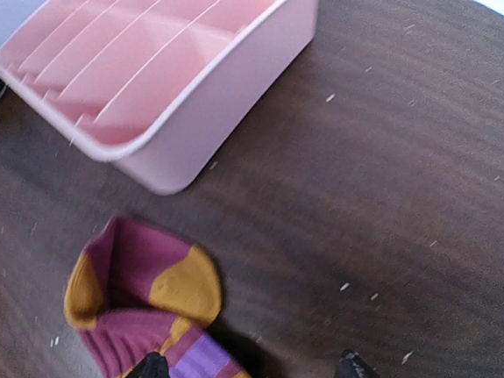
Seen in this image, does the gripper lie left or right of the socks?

right

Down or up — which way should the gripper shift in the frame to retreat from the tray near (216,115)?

down

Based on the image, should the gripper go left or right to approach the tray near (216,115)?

left

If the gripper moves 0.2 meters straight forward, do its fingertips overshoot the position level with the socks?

yes

